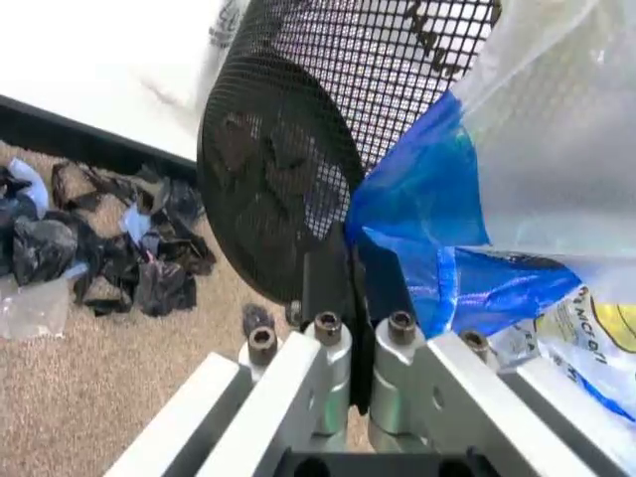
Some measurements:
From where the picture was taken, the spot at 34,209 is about 35 centimetres away.
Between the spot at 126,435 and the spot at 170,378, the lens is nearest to the spot at 126,435.
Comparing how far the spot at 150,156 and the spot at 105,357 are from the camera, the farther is the spot at 150,156.
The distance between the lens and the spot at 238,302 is 51 centimetres.
